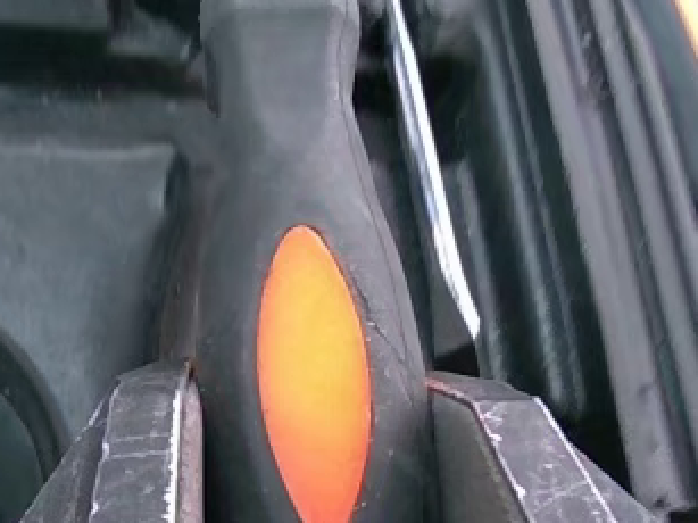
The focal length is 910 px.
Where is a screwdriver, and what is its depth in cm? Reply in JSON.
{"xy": [310, 360], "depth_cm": 8.5}
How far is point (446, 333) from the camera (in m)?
0.13
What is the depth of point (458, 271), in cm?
13.4
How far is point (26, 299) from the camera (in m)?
0.11
